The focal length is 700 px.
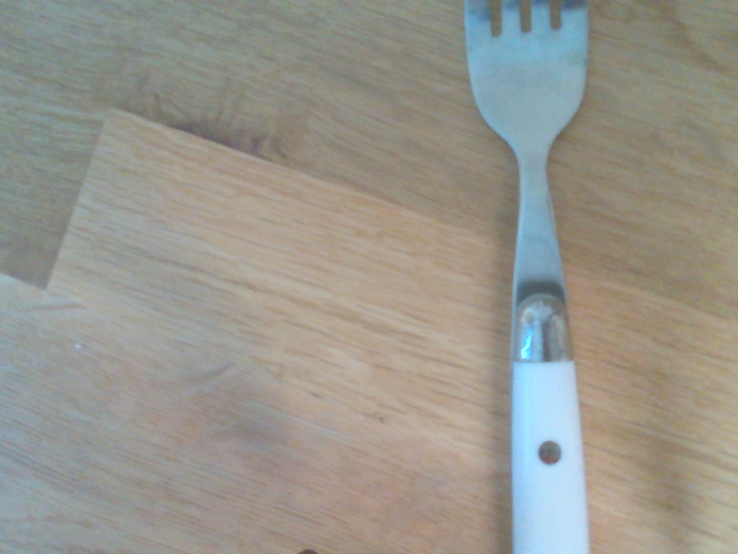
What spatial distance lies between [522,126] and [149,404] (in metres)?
0.111

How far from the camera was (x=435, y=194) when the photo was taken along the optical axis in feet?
0.536

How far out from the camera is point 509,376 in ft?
0.521

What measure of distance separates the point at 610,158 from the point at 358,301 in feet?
0.216

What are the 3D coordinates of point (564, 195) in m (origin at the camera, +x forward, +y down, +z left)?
(0.159, -0.017, -0.044)

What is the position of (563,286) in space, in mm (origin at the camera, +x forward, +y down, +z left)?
(152, 4, -42)

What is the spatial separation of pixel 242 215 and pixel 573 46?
86mm

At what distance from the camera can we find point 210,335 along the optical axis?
0.563 feet

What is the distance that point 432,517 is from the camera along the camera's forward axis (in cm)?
16.0

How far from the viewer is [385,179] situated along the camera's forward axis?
16.6 centimetres

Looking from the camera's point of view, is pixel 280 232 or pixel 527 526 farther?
pixel 280 232

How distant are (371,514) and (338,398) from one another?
0.027 meters

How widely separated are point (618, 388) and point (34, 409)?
142mm

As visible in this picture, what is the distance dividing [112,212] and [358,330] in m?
0.069

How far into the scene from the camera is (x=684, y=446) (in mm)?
153

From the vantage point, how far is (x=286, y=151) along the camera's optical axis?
170mm

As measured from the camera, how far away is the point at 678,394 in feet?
0.503

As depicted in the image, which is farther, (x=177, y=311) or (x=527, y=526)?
(x=177, y=311)

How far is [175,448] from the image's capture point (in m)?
0.172

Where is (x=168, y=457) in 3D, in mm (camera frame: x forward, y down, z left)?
(172, 46, 49)

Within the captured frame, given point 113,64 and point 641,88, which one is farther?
point 113,64
